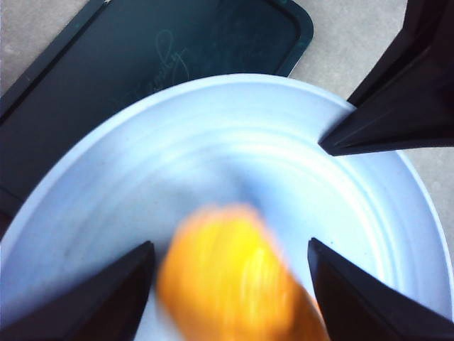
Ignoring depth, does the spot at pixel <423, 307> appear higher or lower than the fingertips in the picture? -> lower
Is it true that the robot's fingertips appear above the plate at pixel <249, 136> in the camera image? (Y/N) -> N
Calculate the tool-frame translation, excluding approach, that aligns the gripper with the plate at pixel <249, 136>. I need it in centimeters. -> right: 0.7 cm and up: 3.4 cm
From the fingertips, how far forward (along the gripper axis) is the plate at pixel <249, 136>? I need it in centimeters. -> 4.0 cm
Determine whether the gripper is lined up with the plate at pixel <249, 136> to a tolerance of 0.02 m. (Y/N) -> N
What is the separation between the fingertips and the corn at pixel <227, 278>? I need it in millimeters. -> 22 mm
